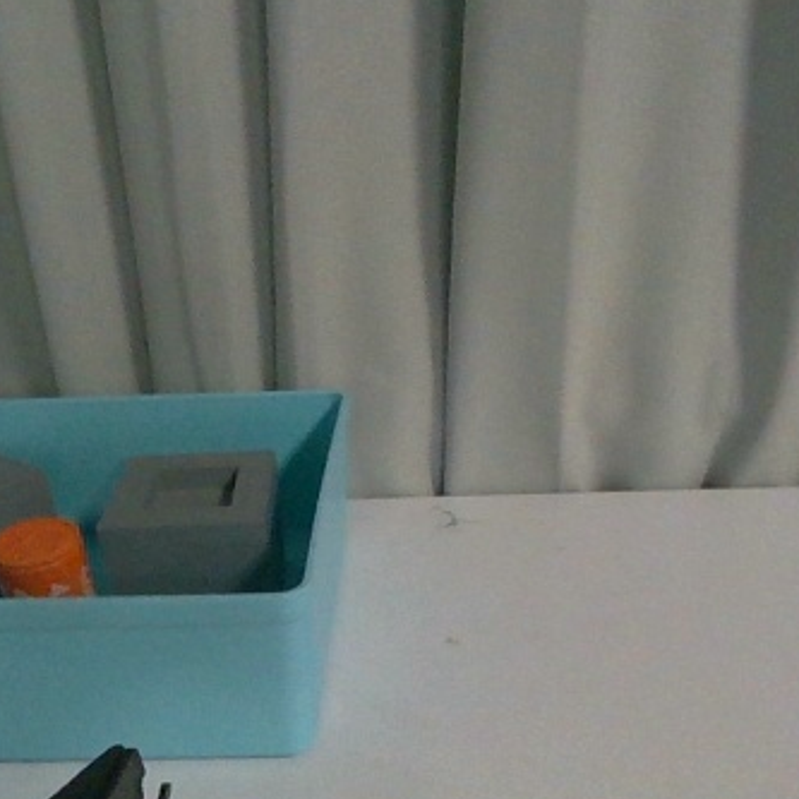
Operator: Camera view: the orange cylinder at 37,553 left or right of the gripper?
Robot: left
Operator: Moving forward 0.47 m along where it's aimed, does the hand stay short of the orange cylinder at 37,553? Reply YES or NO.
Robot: NO
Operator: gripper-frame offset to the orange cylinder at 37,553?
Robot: 0.201 m to the left / 0.179 m down / 0.340 m forward
